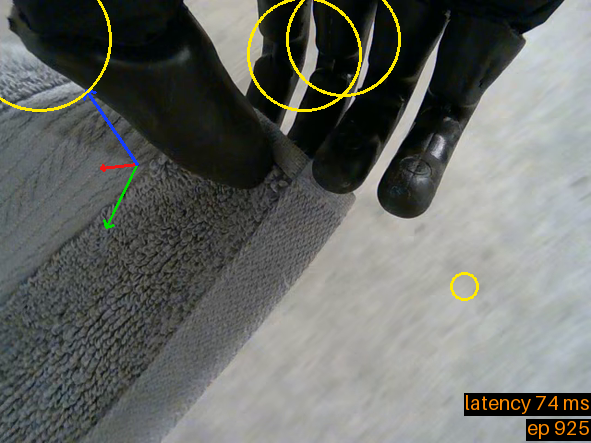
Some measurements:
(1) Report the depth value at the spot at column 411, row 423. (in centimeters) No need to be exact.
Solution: Approx. 50 cm.
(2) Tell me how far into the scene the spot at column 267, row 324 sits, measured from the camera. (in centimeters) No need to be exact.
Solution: Approx. 52 cm.
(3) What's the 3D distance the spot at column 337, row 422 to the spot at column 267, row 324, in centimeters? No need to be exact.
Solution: Approx. 16 cm.
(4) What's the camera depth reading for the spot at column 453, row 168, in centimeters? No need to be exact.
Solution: Approx. 56 cm.
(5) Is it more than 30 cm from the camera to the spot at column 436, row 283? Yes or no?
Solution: Yes.
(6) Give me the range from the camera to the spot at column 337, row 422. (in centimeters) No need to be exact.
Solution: Approx. 50 cm.
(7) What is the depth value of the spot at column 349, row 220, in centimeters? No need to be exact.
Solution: Approx. 54 cm.
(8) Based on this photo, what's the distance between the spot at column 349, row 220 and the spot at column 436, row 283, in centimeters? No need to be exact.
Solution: Approx. 16 cm.
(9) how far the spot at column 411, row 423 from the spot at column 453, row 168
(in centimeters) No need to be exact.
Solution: Approx. 38 cm.
